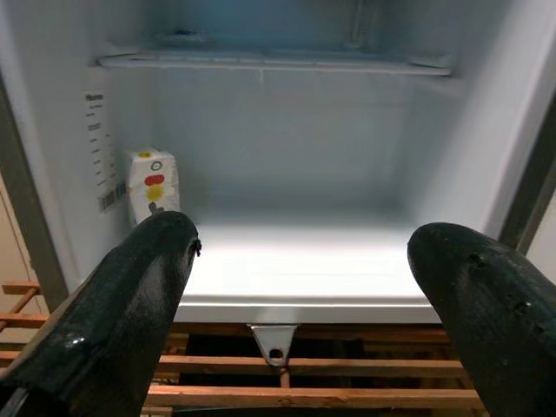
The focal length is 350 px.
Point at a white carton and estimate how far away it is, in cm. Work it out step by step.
Location: (153, 190)
Edge pixels: (128, 187), (178, 182)
Size in the image = √((178 − 128)² + (187 − 182)²) = 50 px
Actual size ≈ 5.1 cm
Depth = focal length × actual size / size in the image = 350 × 5.1 / 50 = 35.7 cm
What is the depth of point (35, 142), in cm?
24.9
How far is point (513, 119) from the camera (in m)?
0.26
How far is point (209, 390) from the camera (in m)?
0.27
